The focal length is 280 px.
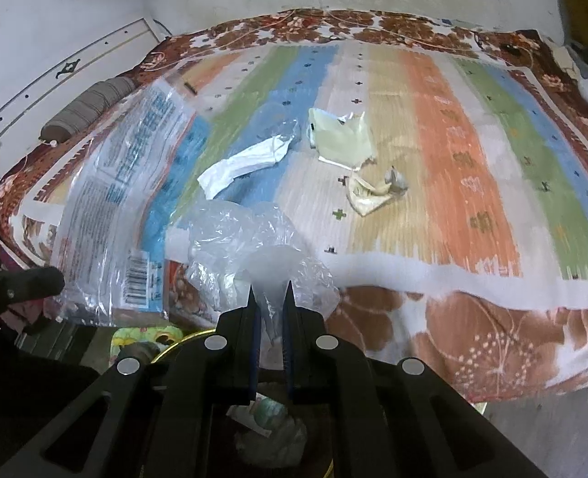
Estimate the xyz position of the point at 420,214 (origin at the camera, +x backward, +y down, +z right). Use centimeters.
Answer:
(-30.9, -2.7, 15.1)

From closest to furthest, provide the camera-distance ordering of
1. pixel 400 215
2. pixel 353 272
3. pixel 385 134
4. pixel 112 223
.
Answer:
pixel 112 223 < pixel 353 272 < pixel 400 215 < pixel 385 134

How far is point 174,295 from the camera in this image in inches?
12.23

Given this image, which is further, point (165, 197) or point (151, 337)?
point (151, 337)

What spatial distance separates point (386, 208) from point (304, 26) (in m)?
1.031

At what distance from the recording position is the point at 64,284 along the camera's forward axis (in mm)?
134

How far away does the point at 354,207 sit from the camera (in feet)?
1.062

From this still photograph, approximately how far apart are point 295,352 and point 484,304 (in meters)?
0.249

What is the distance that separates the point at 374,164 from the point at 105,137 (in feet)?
1.101

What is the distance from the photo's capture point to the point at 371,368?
7.5 centimetres

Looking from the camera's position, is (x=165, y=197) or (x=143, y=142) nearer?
(x=143, y=142)

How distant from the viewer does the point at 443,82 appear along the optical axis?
54.9 centimetres

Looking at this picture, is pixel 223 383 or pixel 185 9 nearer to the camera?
pixel 223 383

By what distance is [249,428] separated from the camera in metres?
0.420

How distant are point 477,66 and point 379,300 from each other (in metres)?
0.860

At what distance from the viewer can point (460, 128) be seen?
1.378ft

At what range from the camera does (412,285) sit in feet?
0.829

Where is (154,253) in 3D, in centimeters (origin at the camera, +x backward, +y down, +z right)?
(-20.0, 1.3, -10.8)

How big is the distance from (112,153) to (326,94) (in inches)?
19.18

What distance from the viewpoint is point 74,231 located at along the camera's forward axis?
0.464ft

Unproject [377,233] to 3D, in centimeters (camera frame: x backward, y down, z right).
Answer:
(-29.4, -0.5, 9.0)

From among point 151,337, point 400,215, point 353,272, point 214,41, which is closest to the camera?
point 353,272

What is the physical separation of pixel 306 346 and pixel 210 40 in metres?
1.353
